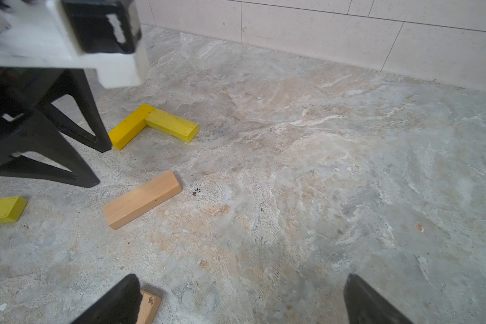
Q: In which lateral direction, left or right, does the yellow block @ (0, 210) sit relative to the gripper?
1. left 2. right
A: 1. left
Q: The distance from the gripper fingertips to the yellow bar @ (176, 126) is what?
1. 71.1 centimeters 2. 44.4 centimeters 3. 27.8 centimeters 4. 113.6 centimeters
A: 3. 27.8 centimeters
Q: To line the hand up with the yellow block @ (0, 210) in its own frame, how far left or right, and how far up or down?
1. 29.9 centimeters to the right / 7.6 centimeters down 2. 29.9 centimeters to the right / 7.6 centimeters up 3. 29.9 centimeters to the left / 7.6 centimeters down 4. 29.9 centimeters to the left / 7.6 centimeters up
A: 3. 29.9 centimeters to the left / 7.6 centimeters down
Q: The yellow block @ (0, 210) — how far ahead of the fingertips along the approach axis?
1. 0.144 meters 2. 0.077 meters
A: 1. 0.144 meters
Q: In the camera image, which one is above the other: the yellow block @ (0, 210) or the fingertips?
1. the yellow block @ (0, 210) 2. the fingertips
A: 1. the yellow block @ (0, 210)
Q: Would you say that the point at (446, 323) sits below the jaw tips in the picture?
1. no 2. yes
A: 2. yes
